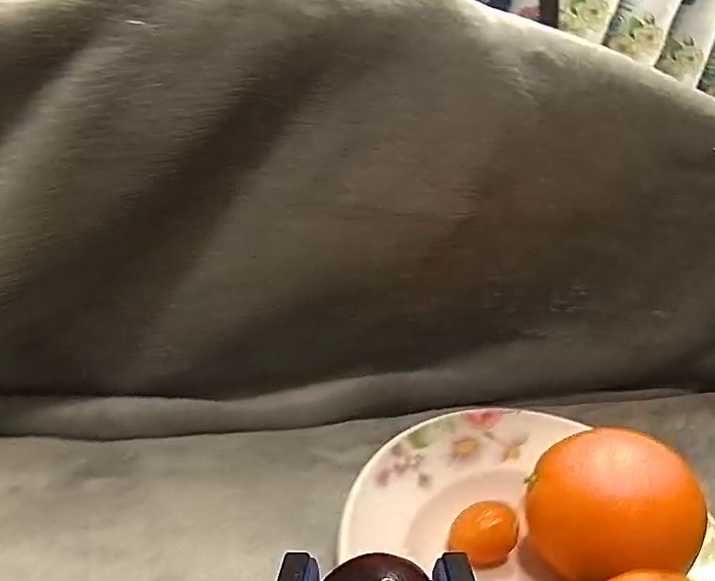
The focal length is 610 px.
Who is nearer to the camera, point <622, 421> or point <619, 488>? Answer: point <619, 488>
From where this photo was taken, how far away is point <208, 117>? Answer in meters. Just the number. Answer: 0.198
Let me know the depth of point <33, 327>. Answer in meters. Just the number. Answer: 0.215
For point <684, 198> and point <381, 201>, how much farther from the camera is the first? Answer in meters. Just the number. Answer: 0.057
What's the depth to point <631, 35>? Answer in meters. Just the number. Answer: 0.437
